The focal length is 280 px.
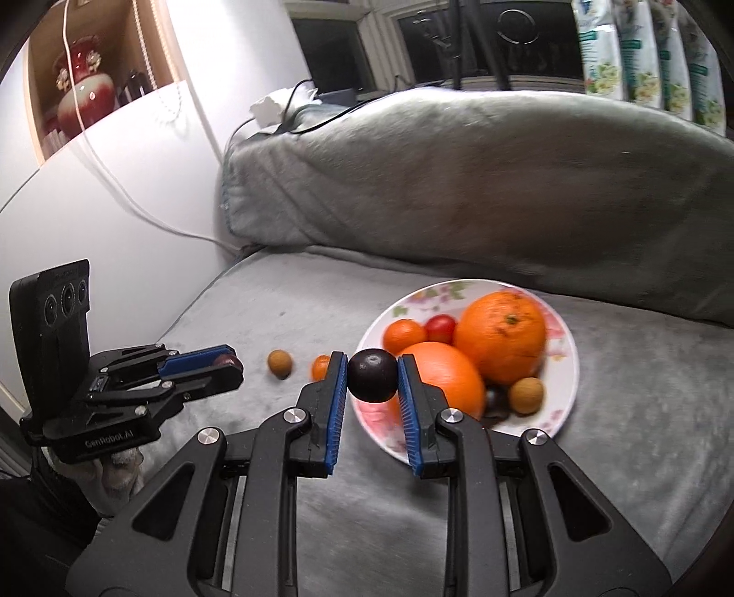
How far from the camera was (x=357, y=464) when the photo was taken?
18.4cm

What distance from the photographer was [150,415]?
102 millimetres

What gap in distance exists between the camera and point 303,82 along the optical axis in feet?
1.078

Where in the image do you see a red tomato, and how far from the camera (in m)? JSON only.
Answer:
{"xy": [441, 329], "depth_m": 0.227}

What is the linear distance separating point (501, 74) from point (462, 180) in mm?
157

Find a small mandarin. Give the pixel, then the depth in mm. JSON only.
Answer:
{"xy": [403, 335], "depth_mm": 214}

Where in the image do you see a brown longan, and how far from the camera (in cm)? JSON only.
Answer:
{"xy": [526, 393], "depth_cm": 15.7}

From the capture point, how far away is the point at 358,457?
0.621 feet

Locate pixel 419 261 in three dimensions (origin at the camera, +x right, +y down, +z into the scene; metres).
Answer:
(0.062, -0.035, 0.337)

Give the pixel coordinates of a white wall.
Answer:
[114, 220]

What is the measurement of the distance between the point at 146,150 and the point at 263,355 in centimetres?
39.9

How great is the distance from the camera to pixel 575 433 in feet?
0.476

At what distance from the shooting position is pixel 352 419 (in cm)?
21.7

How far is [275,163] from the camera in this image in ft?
1.183

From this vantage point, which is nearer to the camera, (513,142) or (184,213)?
(513,142)

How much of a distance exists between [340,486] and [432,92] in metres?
0.343

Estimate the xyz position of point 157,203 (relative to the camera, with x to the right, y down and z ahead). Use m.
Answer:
(-0.359, -0.147, 0.366)

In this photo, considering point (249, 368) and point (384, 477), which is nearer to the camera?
point (384, 477)

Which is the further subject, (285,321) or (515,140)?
(285,321)

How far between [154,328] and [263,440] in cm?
47.9

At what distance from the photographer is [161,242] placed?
1.271ft
